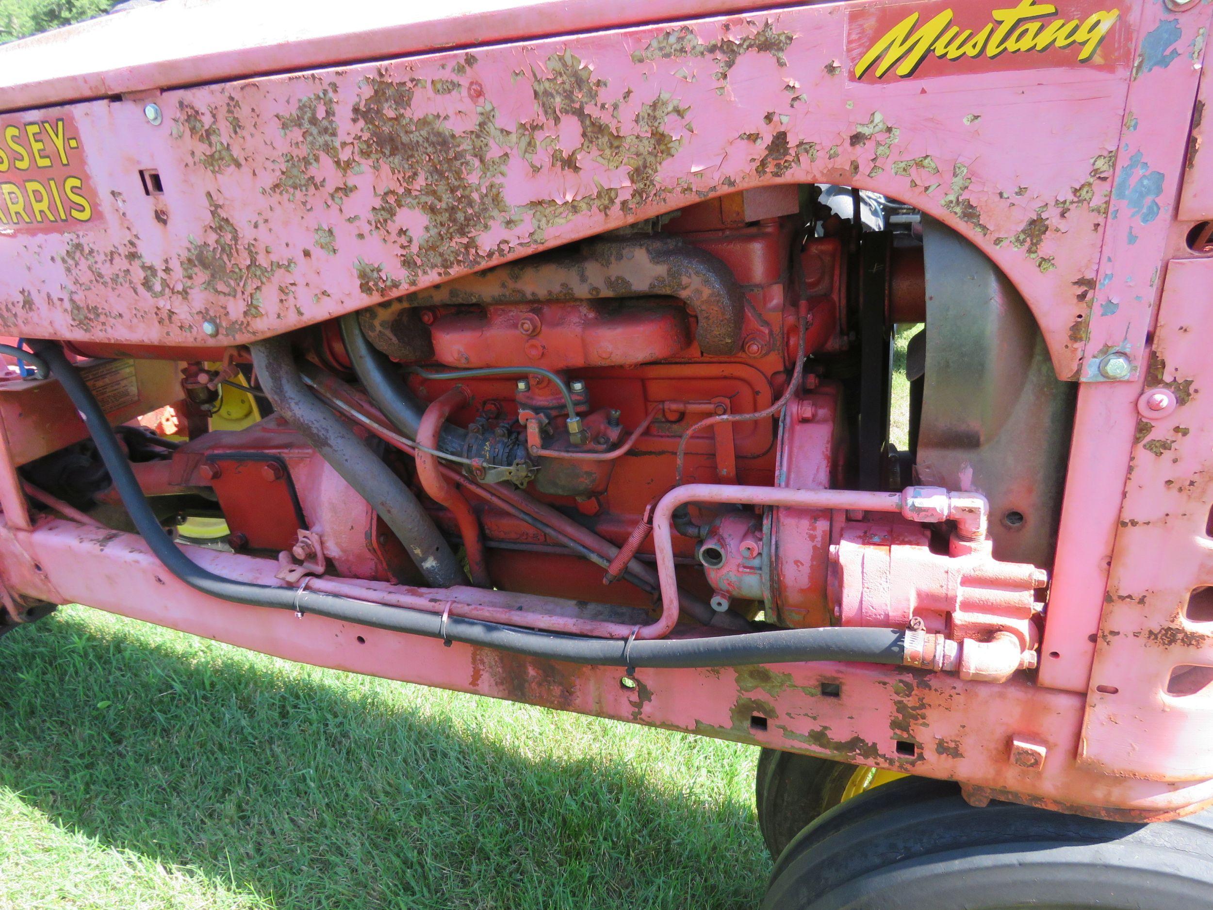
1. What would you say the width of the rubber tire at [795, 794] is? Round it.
Just about 11 centimetres.
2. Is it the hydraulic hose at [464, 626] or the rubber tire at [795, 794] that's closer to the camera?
The closer one is the hydraulic hose.
